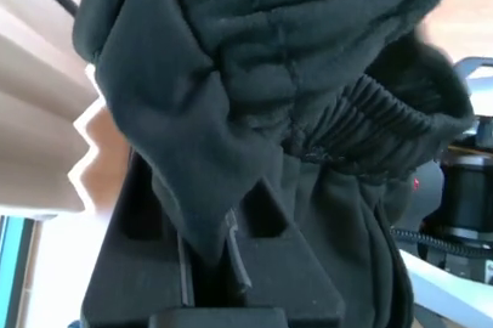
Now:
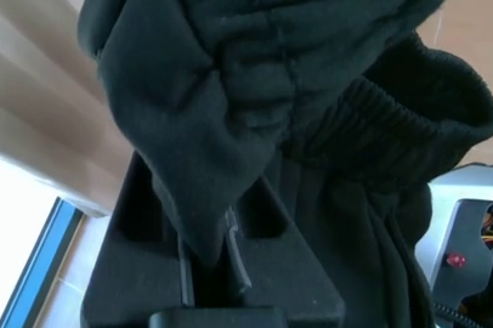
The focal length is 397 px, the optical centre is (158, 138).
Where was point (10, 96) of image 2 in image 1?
out of view
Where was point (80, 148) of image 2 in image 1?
[10, 157]
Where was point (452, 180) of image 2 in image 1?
hidden
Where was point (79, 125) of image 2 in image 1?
[0, 134]
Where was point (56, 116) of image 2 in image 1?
out of view
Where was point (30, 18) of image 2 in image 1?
out of view
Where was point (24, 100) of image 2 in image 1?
out of view
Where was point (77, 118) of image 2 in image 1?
out of view
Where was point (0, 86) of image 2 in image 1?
out of view
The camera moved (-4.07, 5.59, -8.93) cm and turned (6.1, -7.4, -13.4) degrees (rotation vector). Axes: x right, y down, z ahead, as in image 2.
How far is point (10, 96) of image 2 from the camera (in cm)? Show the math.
In image 1: out of view, so can't triangulate
Depth by eye ≈ 91.8 cm
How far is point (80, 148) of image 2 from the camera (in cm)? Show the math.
In image 1: (10, 157)
Lens distortion: small
Corrected for the turn = (10, 157) rotated by (-6.1, 7.4, 13.4) degrees = (60, 170)
Parallax in y = 170 − 148 = 22 px
Pixels from centre = 170 − 138 = 32 px
Depth = (focal length × move down − pixels from centre × move ahead) / parallax = (397 × 5.59 − 32 × (-8.93)) / 22 = (2219.23 − (-285.76)) / 22 = 2504.99 / 22 = 113.9 cm
